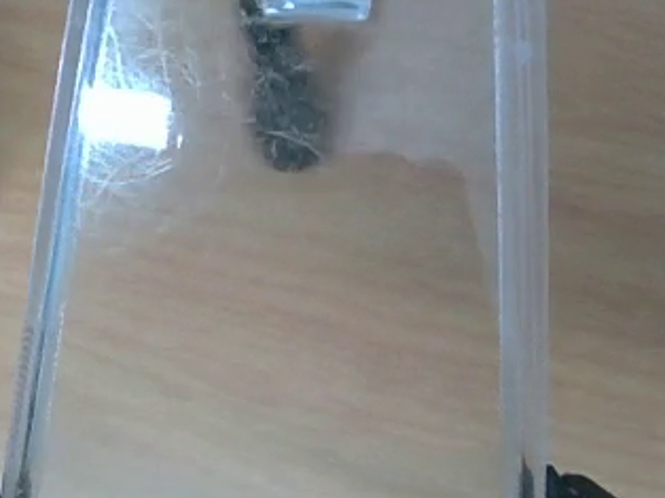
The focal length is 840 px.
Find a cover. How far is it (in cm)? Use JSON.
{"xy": [286, 299], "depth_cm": 21.2}
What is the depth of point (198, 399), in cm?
21.6
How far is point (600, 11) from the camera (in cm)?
20.0
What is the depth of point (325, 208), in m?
0.211
